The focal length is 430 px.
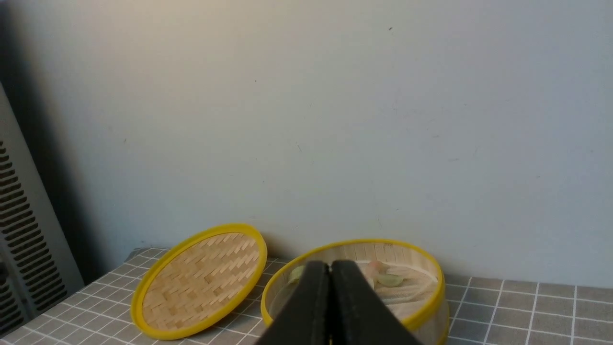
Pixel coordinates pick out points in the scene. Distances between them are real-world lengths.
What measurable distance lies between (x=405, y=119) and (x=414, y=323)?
286mm

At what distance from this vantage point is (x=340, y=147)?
27.90 inches

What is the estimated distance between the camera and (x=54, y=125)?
105.5 centimetres

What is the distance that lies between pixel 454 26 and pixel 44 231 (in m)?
0.986

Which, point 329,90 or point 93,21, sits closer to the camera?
point 329,90

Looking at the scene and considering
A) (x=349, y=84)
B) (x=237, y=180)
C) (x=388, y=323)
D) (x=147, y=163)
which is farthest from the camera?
(x=147, y=163)

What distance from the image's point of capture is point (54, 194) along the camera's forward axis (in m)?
1.204

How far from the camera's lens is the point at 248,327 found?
0.703 metres

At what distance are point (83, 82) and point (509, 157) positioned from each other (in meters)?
0.855

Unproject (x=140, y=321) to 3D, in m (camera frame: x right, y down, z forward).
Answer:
(-0.298, 0.241, 0.742)

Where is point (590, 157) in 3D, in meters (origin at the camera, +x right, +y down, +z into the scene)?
(0.344, -0.029, 0.547)

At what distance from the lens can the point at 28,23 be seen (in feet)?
3.095

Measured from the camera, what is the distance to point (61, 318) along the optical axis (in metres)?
0.871

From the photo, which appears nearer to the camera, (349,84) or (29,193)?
(349,84)

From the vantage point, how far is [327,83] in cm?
67.0

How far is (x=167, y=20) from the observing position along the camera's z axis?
764mm

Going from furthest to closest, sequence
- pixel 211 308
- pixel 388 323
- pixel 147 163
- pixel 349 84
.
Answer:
pixel 147 163, pixel 211 308, pixel 349 84, pixel 388 323

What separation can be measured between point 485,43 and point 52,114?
0.978 m

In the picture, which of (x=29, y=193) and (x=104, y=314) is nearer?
(x=104, y=314)

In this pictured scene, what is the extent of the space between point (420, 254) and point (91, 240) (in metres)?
0.953

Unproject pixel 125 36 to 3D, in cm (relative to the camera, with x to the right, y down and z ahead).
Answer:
(-36.0, -27.1, 82.5)

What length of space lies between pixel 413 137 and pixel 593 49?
24.2 centimetres

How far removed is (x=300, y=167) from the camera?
763mm
